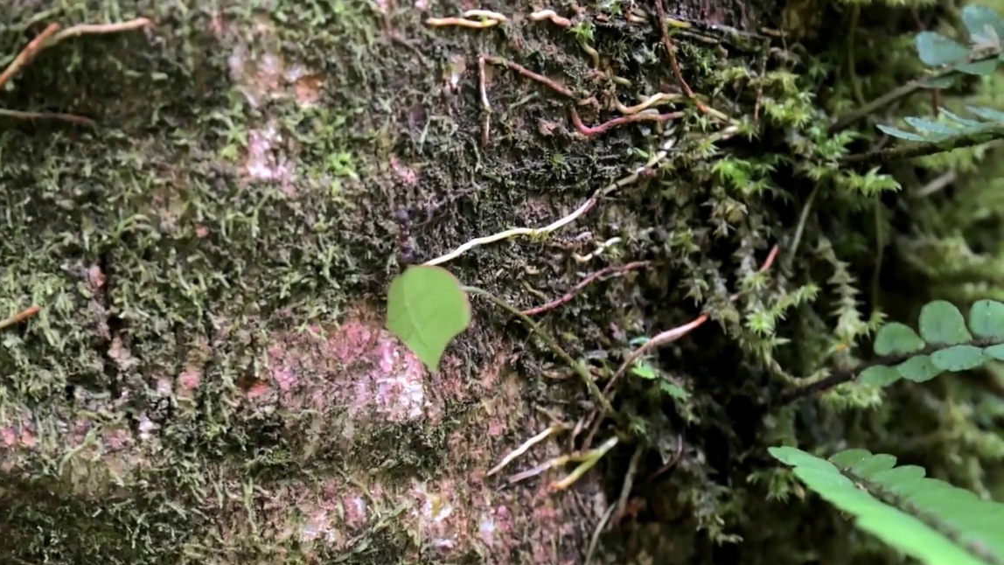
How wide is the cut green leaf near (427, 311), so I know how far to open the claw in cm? A gripper closing on the cut green leaf near (427, 311) needs an opening of about 1.1 centimeters.
